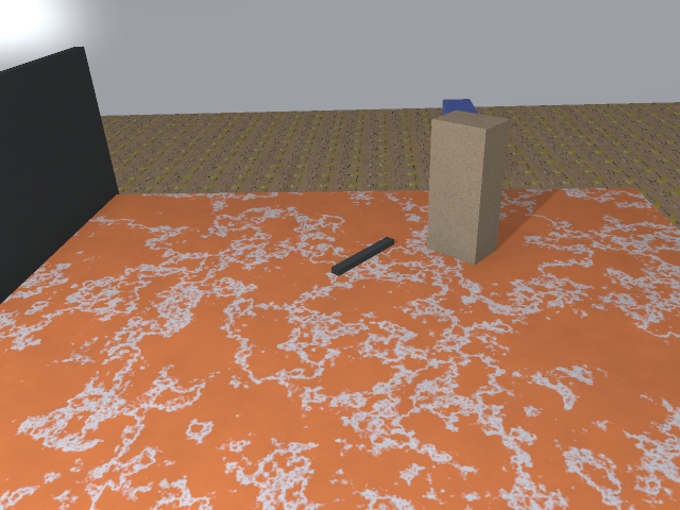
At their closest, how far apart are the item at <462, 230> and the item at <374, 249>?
5.6 cm
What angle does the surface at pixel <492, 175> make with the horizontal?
90 degrees
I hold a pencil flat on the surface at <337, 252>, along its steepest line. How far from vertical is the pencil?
90 degrees
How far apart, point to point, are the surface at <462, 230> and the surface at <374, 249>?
14.6 cm
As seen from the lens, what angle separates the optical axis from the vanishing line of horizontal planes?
28 degrees
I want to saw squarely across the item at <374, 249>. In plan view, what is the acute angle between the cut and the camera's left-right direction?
45 degrees
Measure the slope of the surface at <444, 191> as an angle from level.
90 degrees
